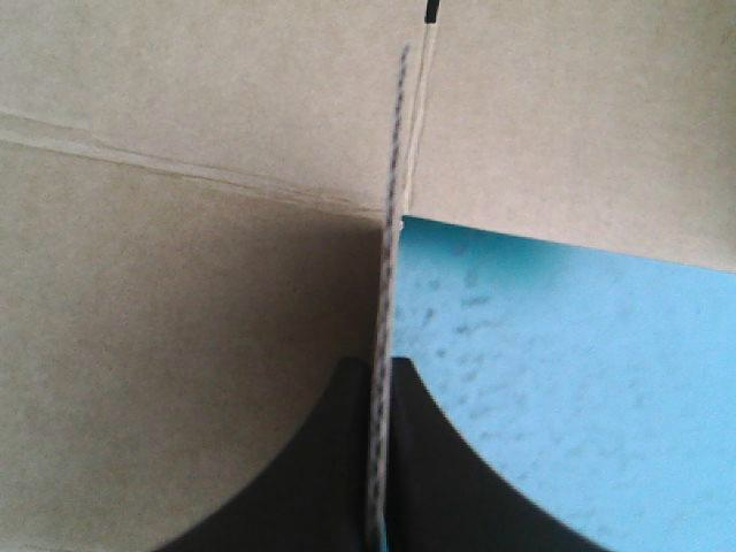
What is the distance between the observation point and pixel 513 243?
20.6 centimetres

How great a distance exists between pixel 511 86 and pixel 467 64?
0.058ft

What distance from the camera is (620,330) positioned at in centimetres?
21.4

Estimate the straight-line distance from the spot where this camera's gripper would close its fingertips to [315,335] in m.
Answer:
0.07

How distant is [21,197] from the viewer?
172 mm

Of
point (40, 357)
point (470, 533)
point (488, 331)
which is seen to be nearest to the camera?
point (470, 533)

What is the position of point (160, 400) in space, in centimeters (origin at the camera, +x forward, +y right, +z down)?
(17.4, -6.3, 4.6)

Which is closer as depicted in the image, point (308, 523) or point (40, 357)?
point (308, 523)

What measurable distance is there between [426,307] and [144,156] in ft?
0.34

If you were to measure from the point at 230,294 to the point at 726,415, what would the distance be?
193 millimetres

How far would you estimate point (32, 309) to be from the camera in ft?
0.55

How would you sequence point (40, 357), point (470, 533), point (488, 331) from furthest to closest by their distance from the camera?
point (488, 331), point (40, 357), point (470, 533)

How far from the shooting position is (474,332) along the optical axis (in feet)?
0.66

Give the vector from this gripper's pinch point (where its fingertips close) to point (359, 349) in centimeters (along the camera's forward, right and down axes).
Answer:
(6.5, -0.4, 0.1)

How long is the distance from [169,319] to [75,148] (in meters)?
0.06

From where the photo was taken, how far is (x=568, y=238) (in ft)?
0.68

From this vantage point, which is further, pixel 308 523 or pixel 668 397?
pixel 668 397

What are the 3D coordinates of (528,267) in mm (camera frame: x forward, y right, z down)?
(207, 59, 7)

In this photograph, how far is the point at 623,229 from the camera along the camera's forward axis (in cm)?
21.2

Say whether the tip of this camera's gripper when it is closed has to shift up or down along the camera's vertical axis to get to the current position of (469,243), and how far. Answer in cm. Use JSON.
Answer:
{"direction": "up", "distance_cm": 3.4}

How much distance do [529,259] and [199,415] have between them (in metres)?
0.12

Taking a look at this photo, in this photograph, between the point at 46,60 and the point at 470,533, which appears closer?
the point at 470,533

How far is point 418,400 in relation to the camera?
0.10m

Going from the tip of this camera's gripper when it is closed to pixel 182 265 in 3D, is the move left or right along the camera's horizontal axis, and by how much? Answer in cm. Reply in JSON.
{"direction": "left", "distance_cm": 5.9}

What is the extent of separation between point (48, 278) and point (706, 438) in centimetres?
23.8

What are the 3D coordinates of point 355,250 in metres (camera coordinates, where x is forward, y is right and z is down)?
(0.190, -0.004, 0.000)

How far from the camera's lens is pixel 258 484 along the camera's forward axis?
0.07 m
